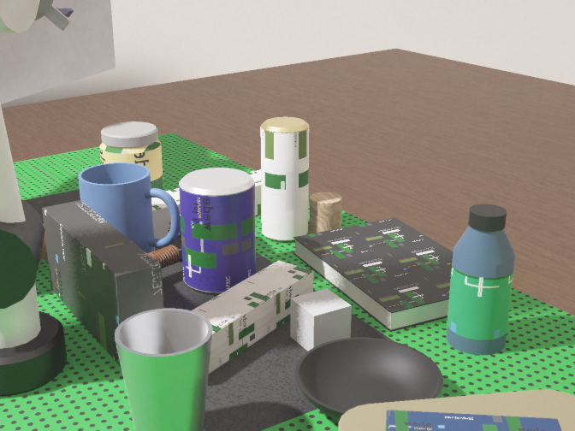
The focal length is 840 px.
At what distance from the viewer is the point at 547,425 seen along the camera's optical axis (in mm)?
418

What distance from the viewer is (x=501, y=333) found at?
0.726 meters

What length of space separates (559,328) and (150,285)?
14.56 inches

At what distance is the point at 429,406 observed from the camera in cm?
48.2

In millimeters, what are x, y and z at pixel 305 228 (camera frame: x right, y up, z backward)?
(21, -15, -956)

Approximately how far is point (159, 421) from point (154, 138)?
18.50 inches

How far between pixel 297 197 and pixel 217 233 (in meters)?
0.155

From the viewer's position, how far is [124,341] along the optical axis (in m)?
0.590

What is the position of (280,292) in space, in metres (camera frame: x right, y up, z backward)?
(-0.007, -0.070, -0.759)

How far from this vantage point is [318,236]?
3.009ft

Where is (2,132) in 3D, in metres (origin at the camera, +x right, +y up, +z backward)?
(-0.212, 0.062, -0.620)

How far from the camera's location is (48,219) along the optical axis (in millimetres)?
794

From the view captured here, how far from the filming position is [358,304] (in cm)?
81.0

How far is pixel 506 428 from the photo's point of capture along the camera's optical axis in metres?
0.415

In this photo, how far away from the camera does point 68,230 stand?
0.751m
